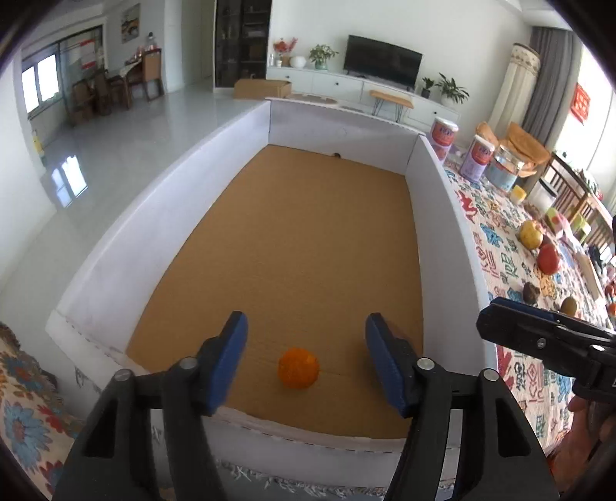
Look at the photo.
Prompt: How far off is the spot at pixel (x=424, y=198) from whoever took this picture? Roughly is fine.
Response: 12 inches, roughly.

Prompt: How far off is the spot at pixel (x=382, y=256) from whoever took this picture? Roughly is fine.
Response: 11 inches, roughly.

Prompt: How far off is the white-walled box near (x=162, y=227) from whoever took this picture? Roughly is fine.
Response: 8 inches, roughly.

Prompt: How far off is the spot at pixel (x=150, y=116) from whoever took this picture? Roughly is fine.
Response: 80 inches, roughly.

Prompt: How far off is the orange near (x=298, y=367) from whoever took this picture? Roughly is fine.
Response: 6 inches, roughly.

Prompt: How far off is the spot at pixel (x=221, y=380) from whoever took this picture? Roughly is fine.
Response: 3 inches, roughly.

